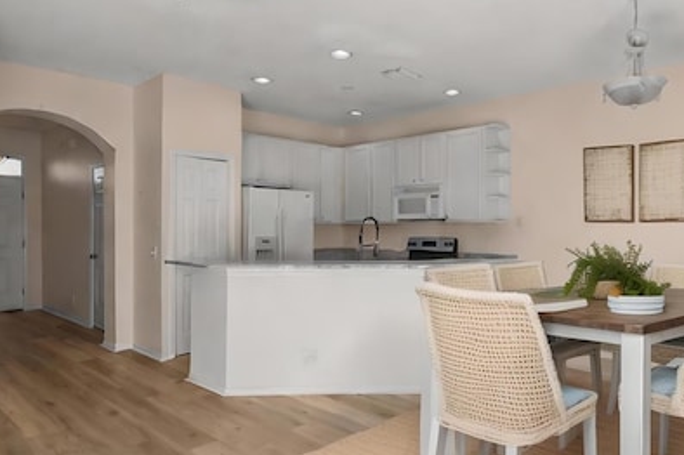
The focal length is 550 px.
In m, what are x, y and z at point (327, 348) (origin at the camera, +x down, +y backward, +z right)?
(0.87, -3.94, -0.10)

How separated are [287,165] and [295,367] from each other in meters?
2.91

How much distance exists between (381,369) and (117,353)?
2711 mm

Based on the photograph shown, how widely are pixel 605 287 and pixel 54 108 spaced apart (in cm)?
460

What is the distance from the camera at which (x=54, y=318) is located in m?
7.36

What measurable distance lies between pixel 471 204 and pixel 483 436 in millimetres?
3641

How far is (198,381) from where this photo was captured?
4217 mm

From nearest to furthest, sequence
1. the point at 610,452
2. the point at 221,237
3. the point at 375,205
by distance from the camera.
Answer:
the point at 610,452 → the point at 221,237 → the point at 375,205

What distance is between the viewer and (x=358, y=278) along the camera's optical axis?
3905 mm

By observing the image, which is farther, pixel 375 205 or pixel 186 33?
pixel 375 205

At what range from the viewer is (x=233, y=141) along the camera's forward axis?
214 inches

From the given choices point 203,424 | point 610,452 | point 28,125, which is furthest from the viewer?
point 28,125

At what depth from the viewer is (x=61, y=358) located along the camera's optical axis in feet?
16.8

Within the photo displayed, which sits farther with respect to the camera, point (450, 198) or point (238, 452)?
point (450, 198)

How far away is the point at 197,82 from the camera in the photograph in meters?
5.14

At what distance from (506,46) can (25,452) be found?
3842mm

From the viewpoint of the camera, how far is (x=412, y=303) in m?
3.91

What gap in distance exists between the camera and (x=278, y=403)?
147 inches

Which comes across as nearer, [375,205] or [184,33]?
[184,33]

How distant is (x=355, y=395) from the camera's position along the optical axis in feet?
12.7

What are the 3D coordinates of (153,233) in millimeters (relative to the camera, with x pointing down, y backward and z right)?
(61, -5118, -1679)

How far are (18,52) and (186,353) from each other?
279 centimetres

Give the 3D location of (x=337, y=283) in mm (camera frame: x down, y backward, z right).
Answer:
(405, -3917, -20)
